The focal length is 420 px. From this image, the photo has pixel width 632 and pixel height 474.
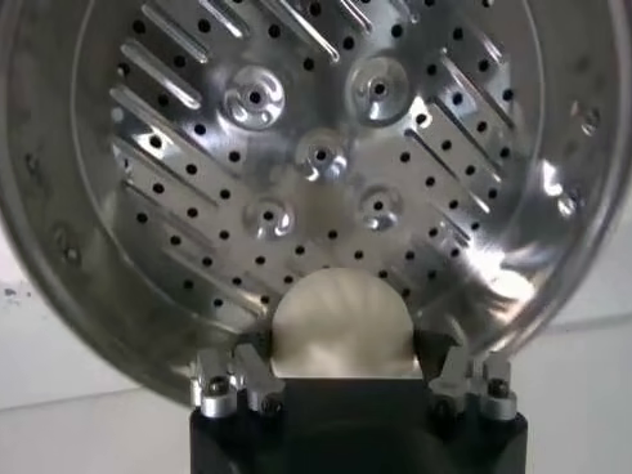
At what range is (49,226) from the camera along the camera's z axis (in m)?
0.213

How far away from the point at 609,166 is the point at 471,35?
0.341 feet

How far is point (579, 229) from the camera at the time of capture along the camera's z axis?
0.751 ft

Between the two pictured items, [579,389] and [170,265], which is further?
[579,389]

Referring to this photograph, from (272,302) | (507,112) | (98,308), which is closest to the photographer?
(98,308)

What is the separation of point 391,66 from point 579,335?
46.0 centimetres

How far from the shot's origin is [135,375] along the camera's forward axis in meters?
0.228

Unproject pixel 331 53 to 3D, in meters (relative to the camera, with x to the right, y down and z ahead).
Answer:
(0.009, -0.103, 0.238)

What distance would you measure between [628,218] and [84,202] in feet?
1.773

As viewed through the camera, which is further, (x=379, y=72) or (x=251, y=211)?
(x=251, y=211)

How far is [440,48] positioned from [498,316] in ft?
0.532

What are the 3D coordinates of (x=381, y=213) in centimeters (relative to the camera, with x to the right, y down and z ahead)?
(4.4, -1.6, 28.2)

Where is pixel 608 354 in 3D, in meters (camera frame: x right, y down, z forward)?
(0.348, 0.140, 0.491)

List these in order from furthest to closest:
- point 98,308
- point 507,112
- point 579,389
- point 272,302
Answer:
point 579,389 > point 272,302 > point 507,112 > point 98,308

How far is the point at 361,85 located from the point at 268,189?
0.085 meters

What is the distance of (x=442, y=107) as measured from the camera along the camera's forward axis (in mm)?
256

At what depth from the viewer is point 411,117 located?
0.843 feet

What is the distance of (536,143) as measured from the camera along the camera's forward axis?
267mm

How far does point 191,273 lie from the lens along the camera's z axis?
291 millimetres

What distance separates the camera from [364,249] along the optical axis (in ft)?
0.961

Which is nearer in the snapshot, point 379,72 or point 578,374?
point 379,72

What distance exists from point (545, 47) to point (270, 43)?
15.5 cm

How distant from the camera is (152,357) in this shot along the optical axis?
9.41 inches
